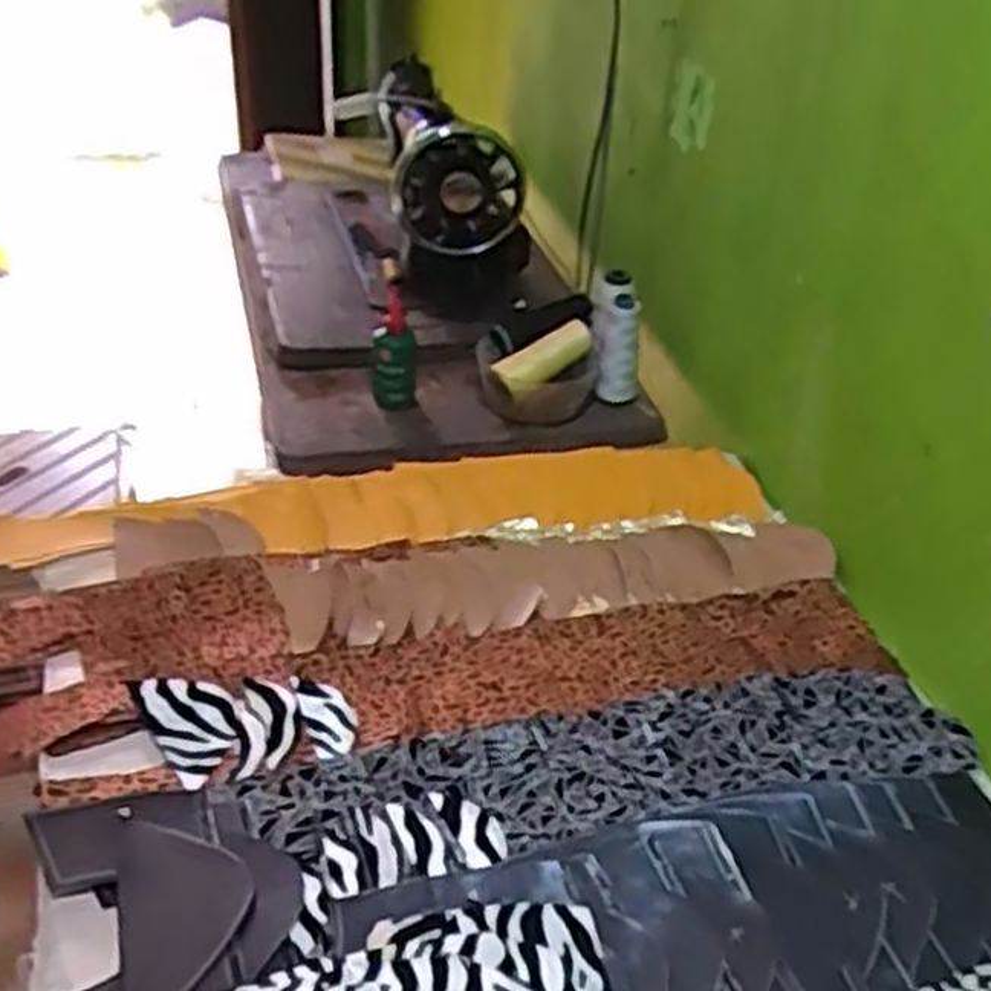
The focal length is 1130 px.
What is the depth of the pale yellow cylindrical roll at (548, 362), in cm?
113.7
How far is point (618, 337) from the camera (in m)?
1.168
